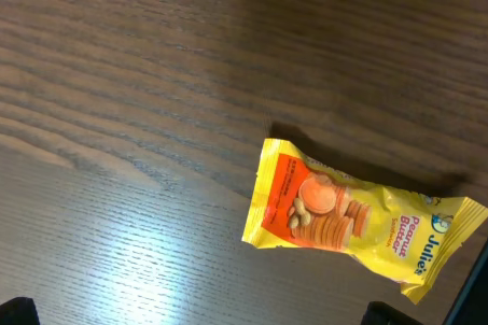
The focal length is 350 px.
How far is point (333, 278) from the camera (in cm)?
22.8
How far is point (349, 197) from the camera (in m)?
0.187
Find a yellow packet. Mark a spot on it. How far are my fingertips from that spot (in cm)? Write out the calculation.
Where the fingertips would meet: pixel (192, 317), depth ≈ 9.5 cm
Yellow packet: pixel (324, 210), depth ≈ 18.9 cm
Forward = object depth − fingertip depth = 18.9 − 9.5 = 9.4 cm
Right of the fingertips ≈ 7.1 cm
Down from the fingertips ≈ -2.5 cm
Total distance = √(forward² + right² + down²) = √(9.4² + 7.1² + (-2.5)²) = 12.0 cm
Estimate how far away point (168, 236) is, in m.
0.234
